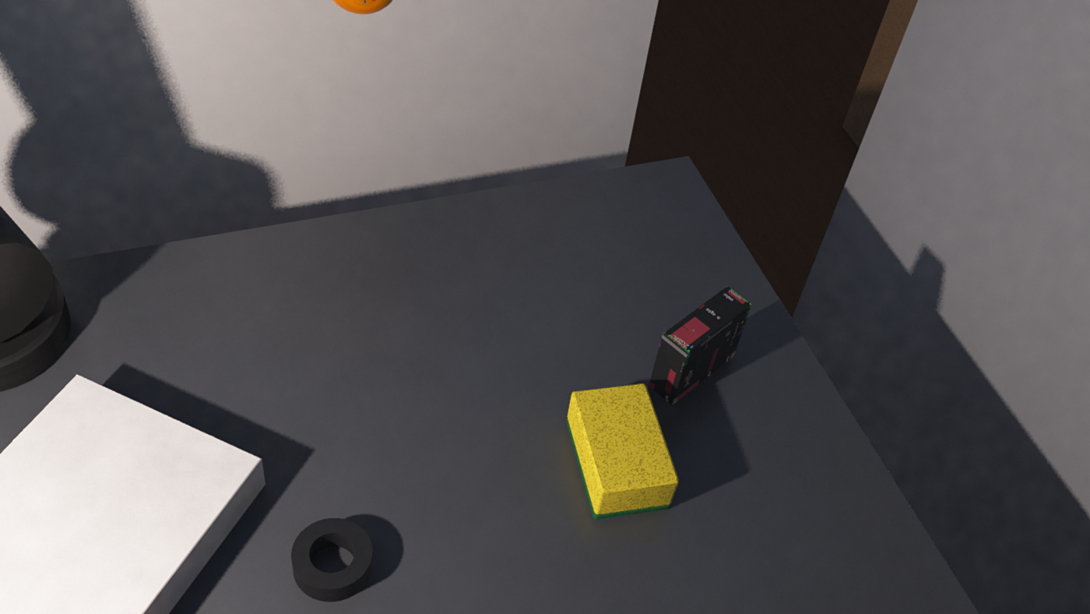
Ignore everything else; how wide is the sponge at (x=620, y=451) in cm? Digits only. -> 6.9
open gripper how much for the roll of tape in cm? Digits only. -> 5.7
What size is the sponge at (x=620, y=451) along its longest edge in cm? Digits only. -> 10.1
